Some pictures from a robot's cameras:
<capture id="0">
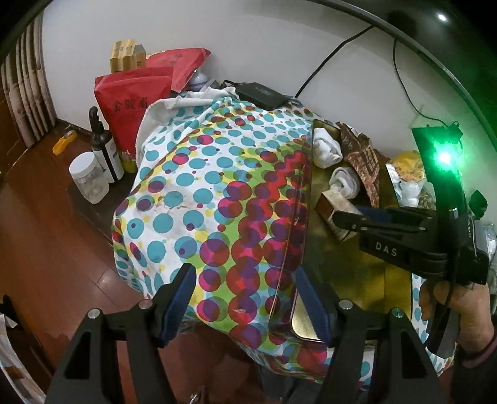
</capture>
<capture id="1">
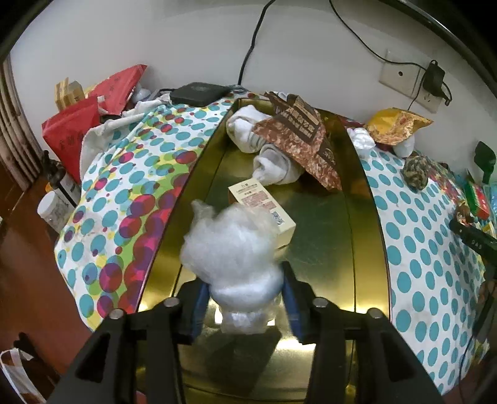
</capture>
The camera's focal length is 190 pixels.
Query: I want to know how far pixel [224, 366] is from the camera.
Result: 11.0 cm
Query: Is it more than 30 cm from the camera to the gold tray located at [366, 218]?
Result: No
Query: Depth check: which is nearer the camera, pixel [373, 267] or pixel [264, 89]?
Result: Pixel [373, 267]
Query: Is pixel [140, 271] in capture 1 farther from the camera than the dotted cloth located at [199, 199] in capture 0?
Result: No
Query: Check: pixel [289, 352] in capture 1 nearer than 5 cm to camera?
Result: No
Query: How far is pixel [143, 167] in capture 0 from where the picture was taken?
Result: 28.0 cm
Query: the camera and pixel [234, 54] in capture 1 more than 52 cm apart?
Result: No
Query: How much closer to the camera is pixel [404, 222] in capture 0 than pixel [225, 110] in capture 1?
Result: 17.8 cm
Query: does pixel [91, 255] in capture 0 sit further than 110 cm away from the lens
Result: No
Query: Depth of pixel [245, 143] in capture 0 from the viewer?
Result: 30.4 cm
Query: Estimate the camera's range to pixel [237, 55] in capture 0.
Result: 39.0 cm
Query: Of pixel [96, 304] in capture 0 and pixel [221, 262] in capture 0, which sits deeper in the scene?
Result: Pixel [96, 304] in capture 0
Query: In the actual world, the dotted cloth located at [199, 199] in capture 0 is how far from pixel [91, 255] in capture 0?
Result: 89.6 cm
